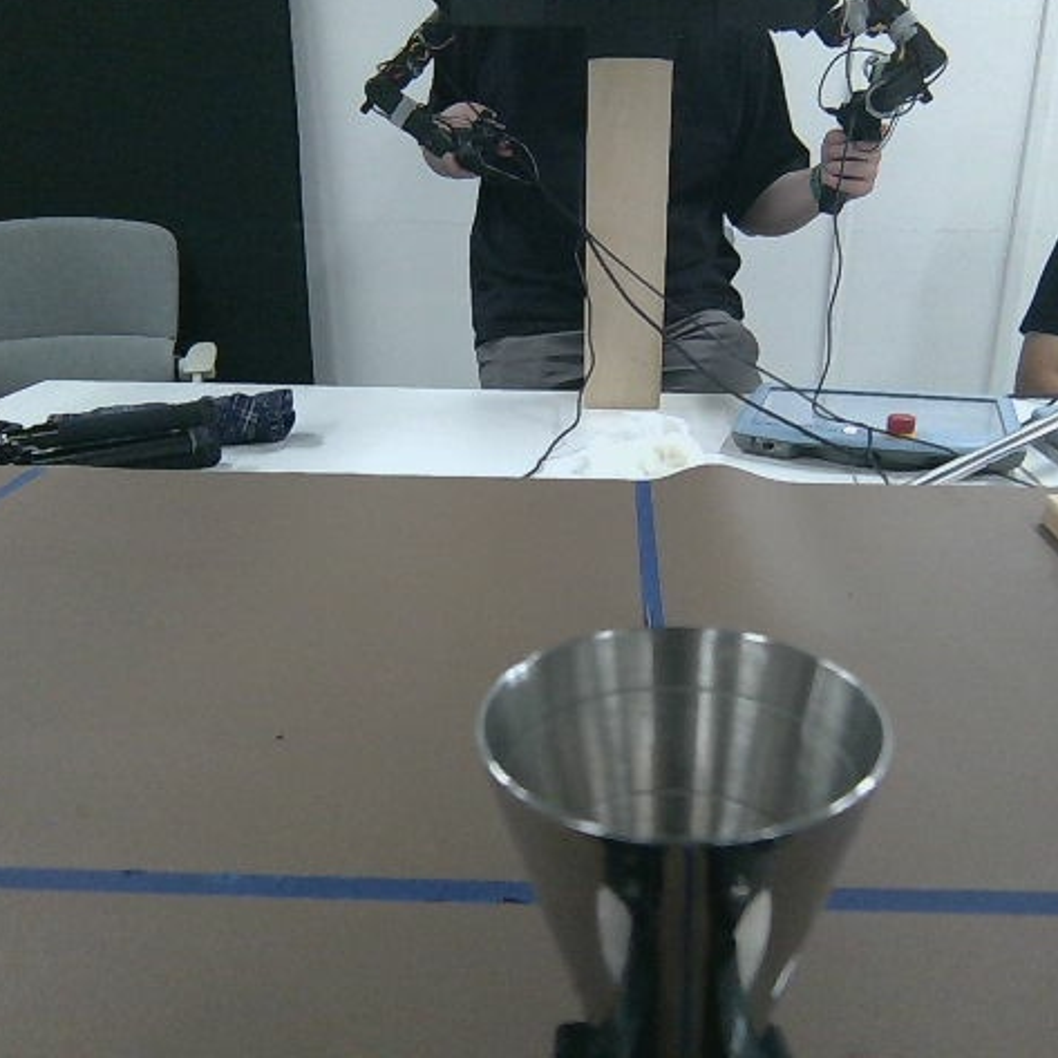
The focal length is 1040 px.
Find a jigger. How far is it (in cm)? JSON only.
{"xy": [712, 846], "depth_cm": 16.9}
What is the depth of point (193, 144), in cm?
223.5
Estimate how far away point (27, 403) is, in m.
1.258
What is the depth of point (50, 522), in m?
0.604
